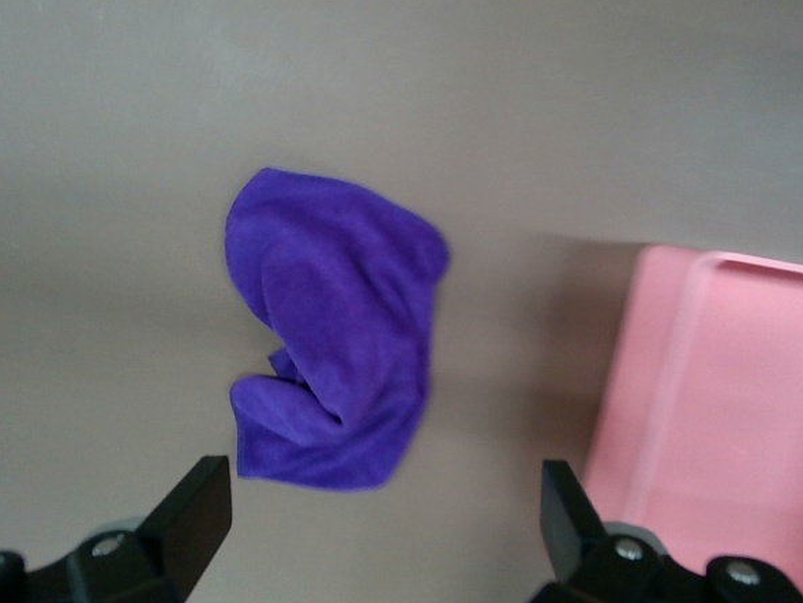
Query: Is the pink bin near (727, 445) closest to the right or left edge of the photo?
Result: right
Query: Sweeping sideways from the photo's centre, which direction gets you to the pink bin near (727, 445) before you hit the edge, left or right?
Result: right
